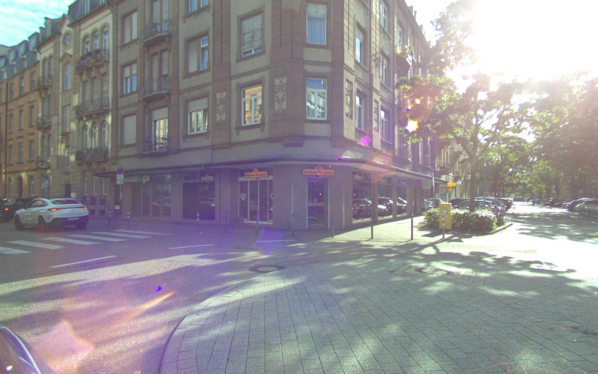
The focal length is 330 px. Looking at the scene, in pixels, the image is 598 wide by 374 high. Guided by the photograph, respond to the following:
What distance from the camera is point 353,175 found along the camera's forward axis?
16.5 metres

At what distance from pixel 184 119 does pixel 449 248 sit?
15.8m

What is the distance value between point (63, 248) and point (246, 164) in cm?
787

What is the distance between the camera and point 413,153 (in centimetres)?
2826

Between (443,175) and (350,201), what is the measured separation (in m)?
26.0

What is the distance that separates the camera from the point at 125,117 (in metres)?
23.1

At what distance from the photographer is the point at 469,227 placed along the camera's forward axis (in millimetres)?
16156

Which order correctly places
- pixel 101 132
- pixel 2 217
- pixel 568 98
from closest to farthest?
pixel 568 98, pixel 2 217, pixel 101 132

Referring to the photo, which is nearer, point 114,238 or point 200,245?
point 200,245

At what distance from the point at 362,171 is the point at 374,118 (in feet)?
12.1

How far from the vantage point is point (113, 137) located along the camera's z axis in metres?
23.4

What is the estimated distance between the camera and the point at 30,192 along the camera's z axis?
31.9 meters

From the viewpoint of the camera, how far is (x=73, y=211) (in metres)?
15.3

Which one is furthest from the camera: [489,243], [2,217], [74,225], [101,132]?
[101,132]

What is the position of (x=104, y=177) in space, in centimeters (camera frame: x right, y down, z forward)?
(-1398, -68, 2321)

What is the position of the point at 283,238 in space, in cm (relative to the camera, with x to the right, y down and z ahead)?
(-58, 192, 1251)

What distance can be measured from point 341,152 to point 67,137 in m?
24.9

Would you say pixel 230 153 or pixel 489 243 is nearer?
pixel 489 243

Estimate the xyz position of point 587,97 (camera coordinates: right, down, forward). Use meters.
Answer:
(27.23, -8.19, 32.01)

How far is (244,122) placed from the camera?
56.9ft

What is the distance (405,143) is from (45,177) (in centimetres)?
3248

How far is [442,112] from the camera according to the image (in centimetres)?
1574
